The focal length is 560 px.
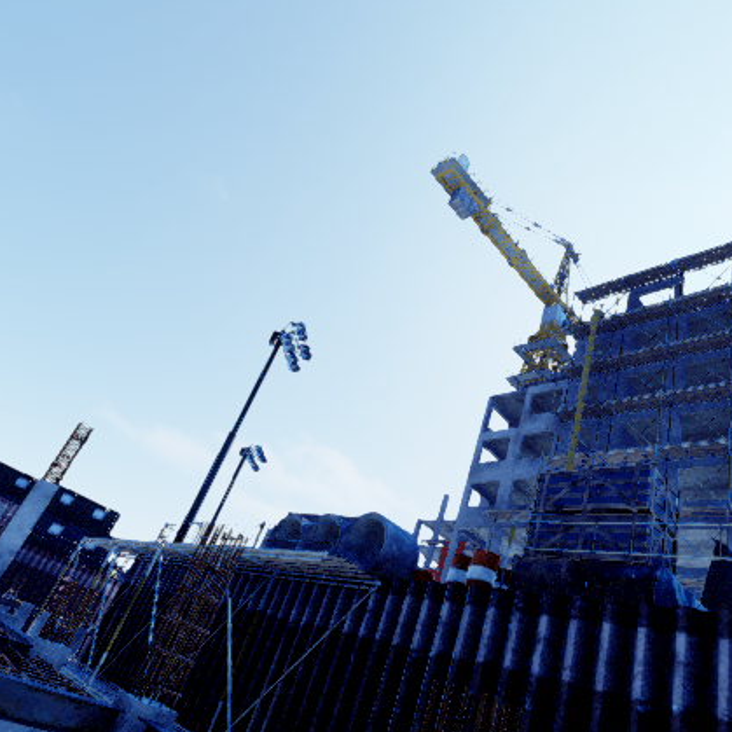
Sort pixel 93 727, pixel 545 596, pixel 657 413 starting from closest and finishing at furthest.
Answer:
pixel 93 727 < pixel 545 596 < pixel 657 413

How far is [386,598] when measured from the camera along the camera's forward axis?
36.3ft

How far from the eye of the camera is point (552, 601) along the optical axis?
839 cm

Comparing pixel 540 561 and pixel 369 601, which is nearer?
pixel 540 561

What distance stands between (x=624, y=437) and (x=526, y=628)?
113 ft

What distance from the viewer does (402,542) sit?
1309cm

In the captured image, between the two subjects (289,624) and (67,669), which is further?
(67,669)

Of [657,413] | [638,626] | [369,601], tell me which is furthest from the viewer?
[657,413]

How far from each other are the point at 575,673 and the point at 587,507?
10.4ft

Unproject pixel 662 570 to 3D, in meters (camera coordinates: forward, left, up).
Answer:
(8.48, -4.71, -3.27)

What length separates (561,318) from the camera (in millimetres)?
70255

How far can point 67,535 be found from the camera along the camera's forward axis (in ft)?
143

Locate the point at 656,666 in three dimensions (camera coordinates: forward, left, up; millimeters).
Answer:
(6918, -3798, -3954)

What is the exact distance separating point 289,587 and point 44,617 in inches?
813

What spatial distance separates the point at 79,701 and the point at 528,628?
6.30 metres

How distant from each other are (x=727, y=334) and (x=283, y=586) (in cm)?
3358

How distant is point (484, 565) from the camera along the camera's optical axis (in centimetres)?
1058

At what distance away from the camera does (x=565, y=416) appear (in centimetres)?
4107

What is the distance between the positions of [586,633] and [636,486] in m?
2.86

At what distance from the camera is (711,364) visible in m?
37.1

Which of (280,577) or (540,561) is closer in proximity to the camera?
(540,561)

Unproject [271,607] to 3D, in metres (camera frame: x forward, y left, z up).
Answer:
(13.43, 2.29, -5.98)

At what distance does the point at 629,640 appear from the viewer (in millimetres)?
7363
